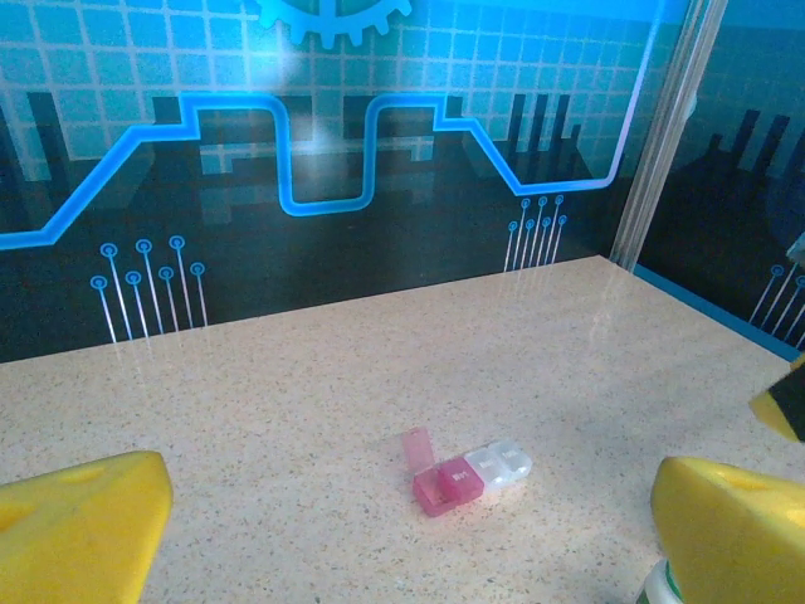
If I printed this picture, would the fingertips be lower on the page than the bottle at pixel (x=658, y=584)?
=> No.
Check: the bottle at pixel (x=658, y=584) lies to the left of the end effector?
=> No.
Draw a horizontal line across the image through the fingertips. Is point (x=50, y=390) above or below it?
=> Above.
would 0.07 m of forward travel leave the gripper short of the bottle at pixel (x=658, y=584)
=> Yes.
